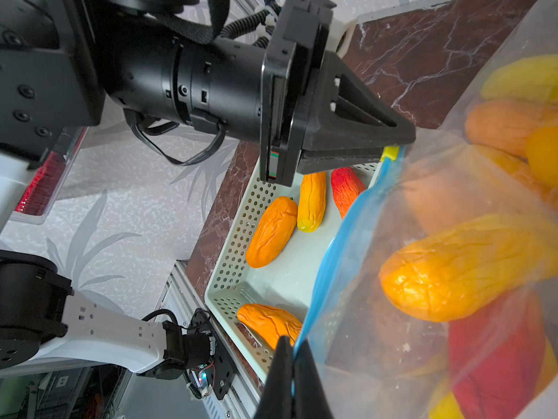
the surface at [225, 73] distance to camera: 14.0 cm
the surface at [200, 395] z-depth: 51.0 cm
dist the surface at [232, 295] to the surface at [225, 73]: 41.6 cm
the surface at [324, 102] z-depth: 13.6 cm
farther one between the surface at [232, 295] and the surface at [140, 128]: The surface at [232, 295]
true distance the surface at [324, 102] to the surface at [140, 128]: 12.7 cm
